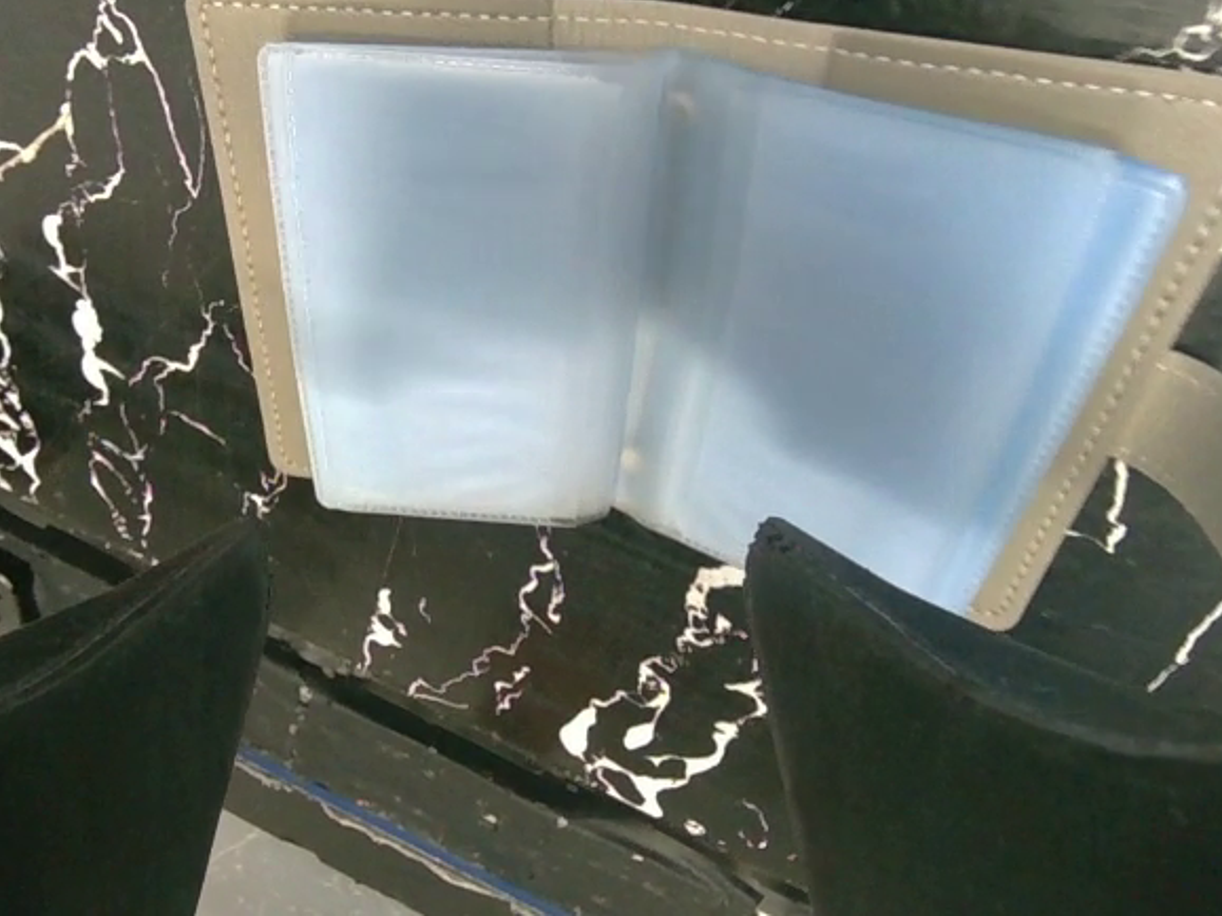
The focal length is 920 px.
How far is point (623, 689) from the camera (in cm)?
24.5
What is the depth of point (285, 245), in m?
0.160
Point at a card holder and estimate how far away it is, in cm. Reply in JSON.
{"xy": [697, 294], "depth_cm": 15.6}
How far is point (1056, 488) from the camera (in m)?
0.156
